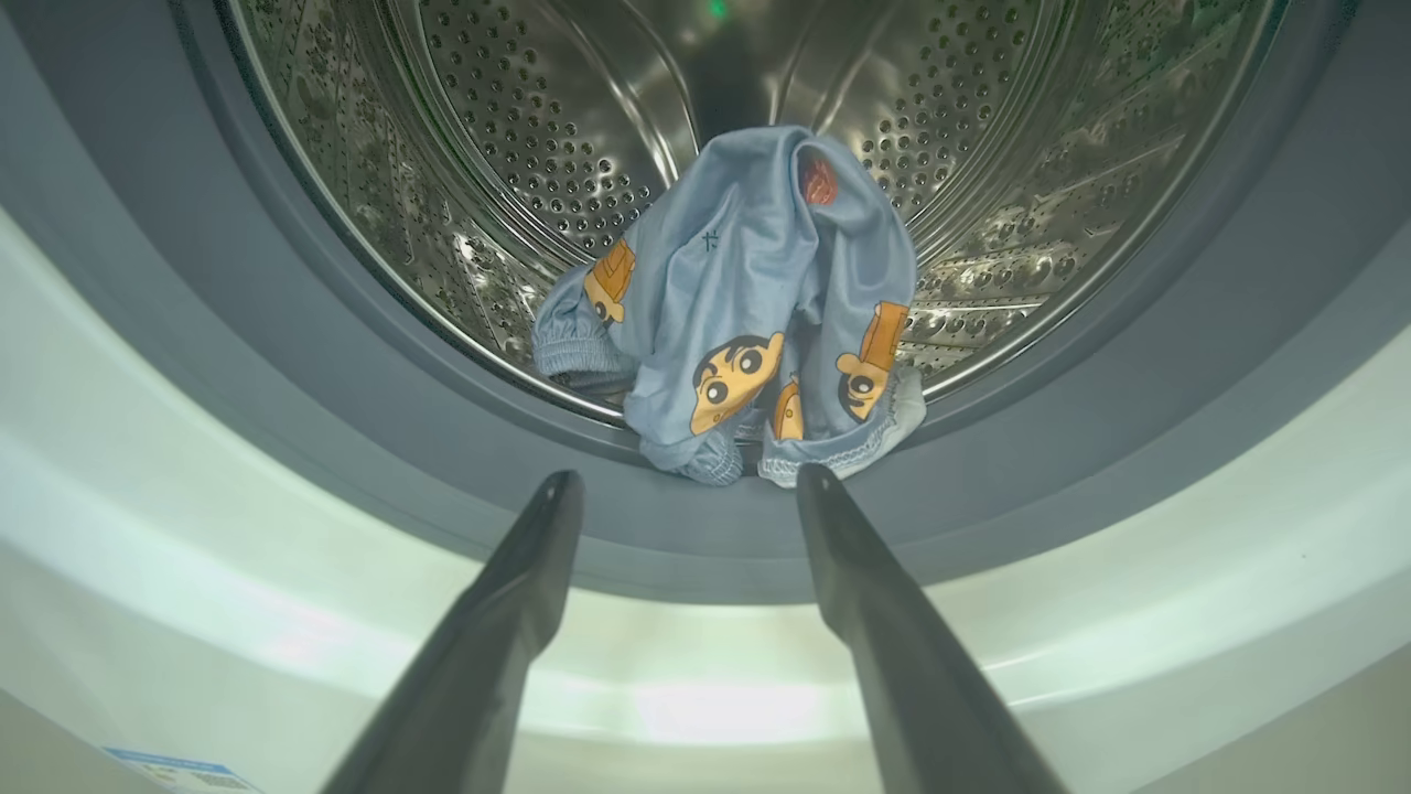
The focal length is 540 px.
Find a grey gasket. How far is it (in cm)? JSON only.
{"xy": [331, 418], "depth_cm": 12.9}
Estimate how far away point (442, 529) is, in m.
0.148
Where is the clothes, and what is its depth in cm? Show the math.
Pixel: (761, 319)
Opposite edges: (639, 446), (894, 210)
Apparent size = √((894 − 639)² + (446 − 210)²) = 347 px
True size ≈ 11.4 cm
Depth = focal length × true size ÷ apparent size = 540 × 11.4 ÷ 347 = 17.7 cm
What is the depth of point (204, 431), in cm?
12.1
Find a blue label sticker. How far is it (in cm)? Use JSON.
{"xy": [175, 765], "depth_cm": 22.6}
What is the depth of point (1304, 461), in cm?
14.1
